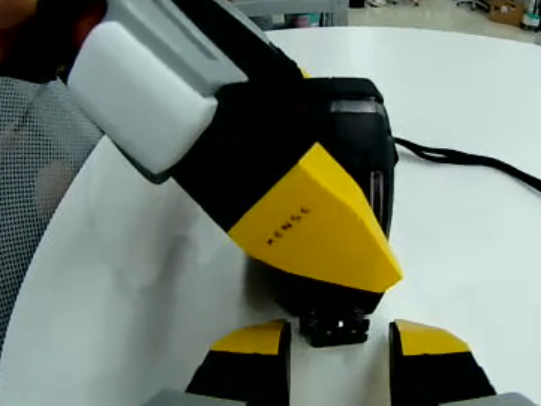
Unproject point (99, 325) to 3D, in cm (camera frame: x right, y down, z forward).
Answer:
(-9.4, 6.5, 14.2)

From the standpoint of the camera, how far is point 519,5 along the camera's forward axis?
262.7 centimetres

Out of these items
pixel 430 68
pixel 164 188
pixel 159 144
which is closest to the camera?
pixel 159 144

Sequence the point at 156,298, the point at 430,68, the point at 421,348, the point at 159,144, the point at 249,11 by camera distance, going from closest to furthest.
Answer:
the point at 159,144 < the point at 421,348 < the point at 156,298 < the point at 430,68 < the point at 249,11

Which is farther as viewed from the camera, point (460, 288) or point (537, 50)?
point (537, 50)

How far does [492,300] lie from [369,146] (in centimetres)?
10.3

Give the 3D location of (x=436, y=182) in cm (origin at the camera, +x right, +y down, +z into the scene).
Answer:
(10.4, -1.2, 18.0)

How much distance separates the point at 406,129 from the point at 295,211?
7.58 inches

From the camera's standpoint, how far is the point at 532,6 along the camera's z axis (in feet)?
8.619

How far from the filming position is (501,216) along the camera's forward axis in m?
0.152

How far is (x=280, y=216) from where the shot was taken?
6.7 centimetres

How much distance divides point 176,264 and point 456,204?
6.45 inches

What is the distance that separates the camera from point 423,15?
2949 millimetres

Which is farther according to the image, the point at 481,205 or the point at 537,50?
the point at 537,50

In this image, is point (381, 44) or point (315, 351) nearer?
point (315, 351)

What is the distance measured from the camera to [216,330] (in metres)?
0.137

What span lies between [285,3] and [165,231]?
2.785ft

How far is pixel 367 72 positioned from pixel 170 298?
0.278 meters

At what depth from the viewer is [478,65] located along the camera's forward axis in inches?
11.91

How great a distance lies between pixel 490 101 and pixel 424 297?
0.231m

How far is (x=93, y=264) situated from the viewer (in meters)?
0.170

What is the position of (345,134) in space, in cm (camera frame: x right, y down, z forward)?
(2.3, -2.1, 9.4)

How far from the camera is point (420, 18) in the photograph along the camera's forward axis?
2.858 m
